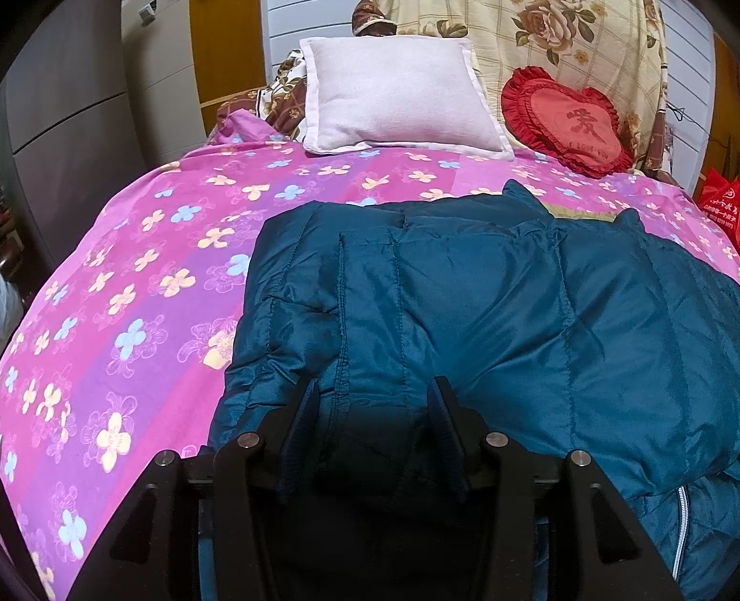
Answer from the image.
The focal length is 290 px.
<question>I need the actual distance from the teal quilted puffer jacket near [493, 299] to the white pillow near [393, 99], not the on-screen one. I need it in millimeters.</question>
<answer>Approximately 496mm.</answer>
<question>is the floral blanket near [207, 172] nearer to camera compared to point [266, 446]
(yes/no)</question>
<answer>no</answer>
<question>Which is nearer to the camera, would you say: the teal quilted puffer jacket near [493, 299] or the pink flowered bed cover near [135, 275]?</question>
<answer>The teal quilted puffer jacket is nearer.</answer>
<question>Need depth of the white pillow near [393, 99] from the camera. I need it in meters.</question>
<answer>It's about 0.449m away.</answer>
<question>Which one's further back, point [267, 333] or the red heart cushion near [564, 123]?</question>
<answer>The red heart cushion near [564, 123], it's more distant.</answer>
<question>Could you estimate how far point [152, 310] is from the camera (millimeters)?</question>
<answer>201mm from the camera.</answer>
